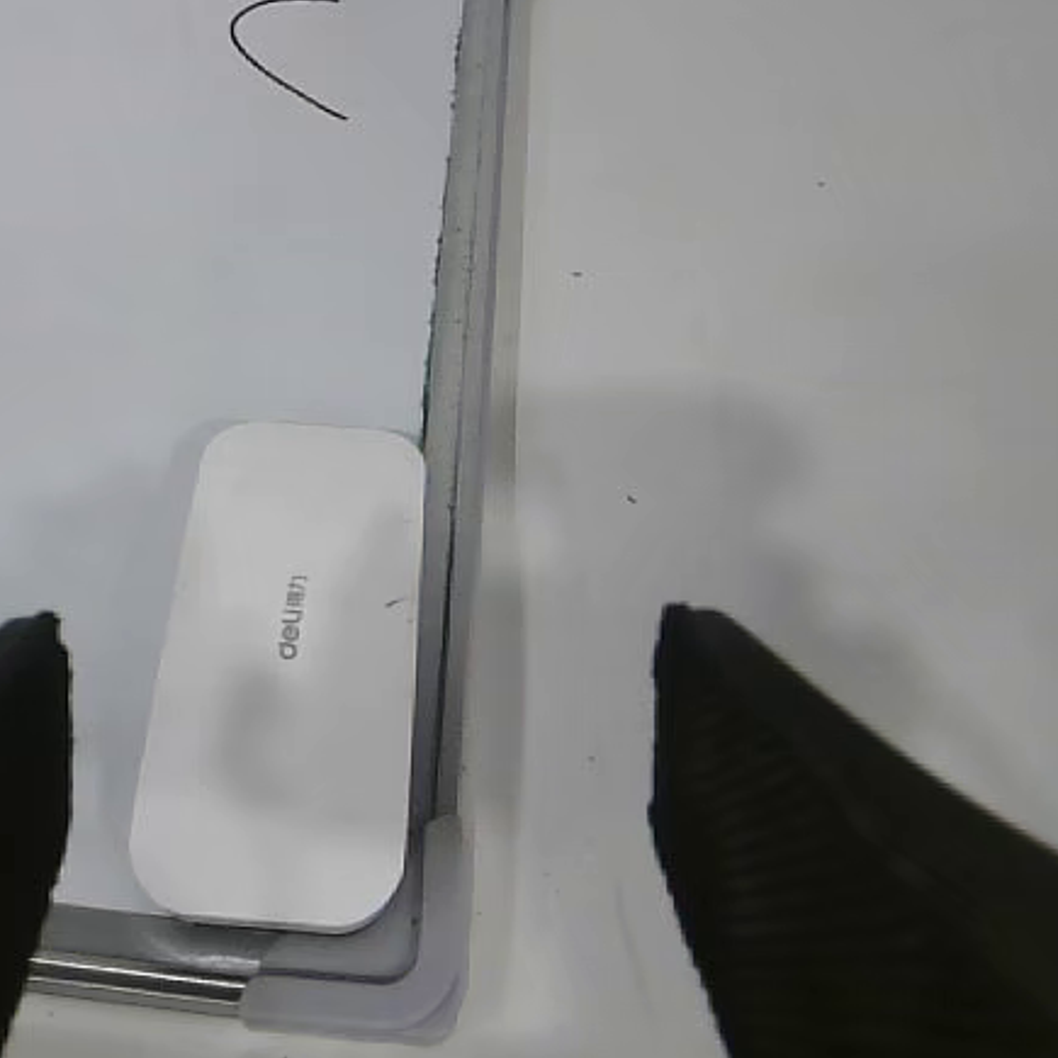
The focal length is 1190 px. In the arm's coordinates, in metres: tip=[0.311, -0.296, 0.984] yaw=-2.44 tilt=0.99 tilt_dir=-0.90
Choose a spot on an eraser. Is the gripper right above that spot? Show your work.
Eraser: at (278, 711)
Spot straight below the gripper: (307, 964)
Gap right in the picture ≈ -0.008 m
Gap up in the picture ≈ 0.050 m
Picture right, in the arm's axes = (cos(yaw), sin(yaw)) = (cos(-2.44), sin(-2.44)) = (-0.764, -0.645)
Picture up, in the arm's axes = (-sin(yaw), cos(yaw)) = (0.645, -0.764)
Move = gap right · picture right + gap up · picture up = -0.008 · (-0.764, -0.645) + 0.050 · (0.645, -0.764) = (0.038, -0.033) m
Goal = tip + move = (0.311, -0.296) + (0.038, -0.033) = (0.349, -0.329) m
Distance to move = √(0.038² + (-0.033)²) = 0.050 m
Lined up (within 0.02 m)? 0.050 ≥ 0.02, so no
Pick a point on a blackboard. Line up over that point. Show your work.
Blackboard: at (460, 266)
Spot straight below the gripper: (307, 964)
Gap right in the picture ≈ 0.050 m
Gap up in the picture ≈ 0.222 m
Picture right, in the arm's axes = (cos(yaw), sin(yaw)) = (cos(-2.44), sin(-2.44)) = (-0.764, -0.645)
Picture up, in the arm's axes = (-sin(yaw), cos(yaw)) = (0.645, -0.764)
Move = gap right · picture right + gap up · picture up = 0.050 · (-0.764, -0.645) + 0.222 · (0.645, -0.764) = (0.105, -0.202) m
Goal = tip + move = (0.311, -0.296) + (0.105, -0.202) = (0.416, -0.498) m
Distance to move = √(0.105² + (-0.202)²) = 0.228 m
Already lined up (within 0.02 m)? 0.228 ≥ 0.02, so no
